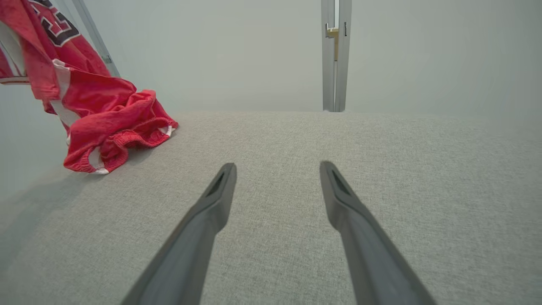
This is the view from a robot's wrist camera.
Camera distance of the spot at x=74, y=65?

Around 31.9 centimetres.

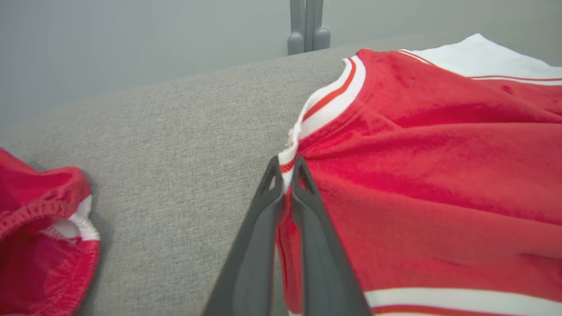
Camera distance of the spot at x=358, y=111?

Around 14.0 centimetres.

